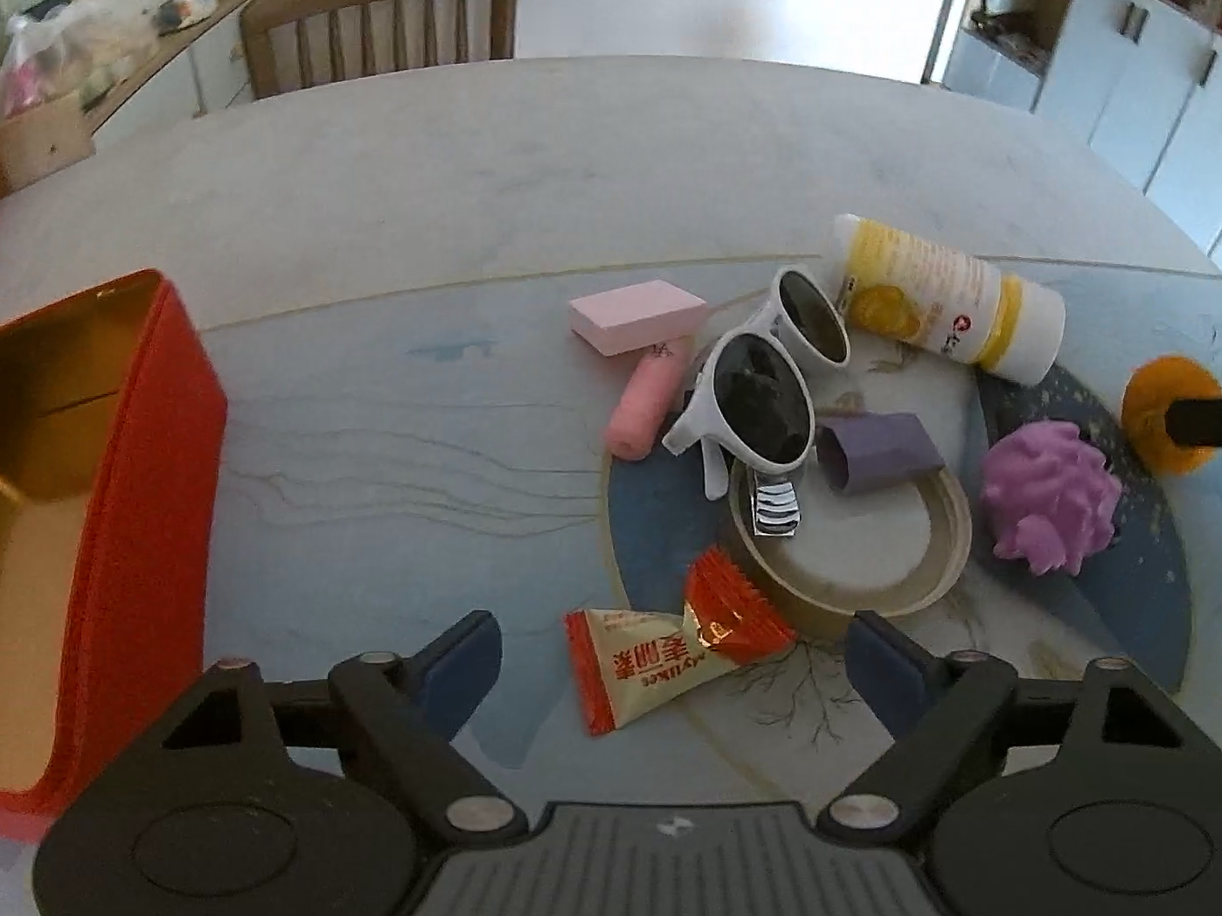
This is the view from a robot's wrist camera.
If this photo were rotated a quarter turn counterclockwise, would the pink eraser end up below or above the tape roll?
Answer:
below
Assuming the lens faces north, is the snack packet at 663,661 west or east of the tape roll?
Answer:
west
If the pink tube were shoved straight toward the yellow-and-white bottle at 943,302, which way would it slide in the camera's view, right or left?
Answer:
right
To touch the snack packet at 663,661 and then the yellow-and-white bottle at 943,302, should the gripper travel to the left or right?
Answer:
right
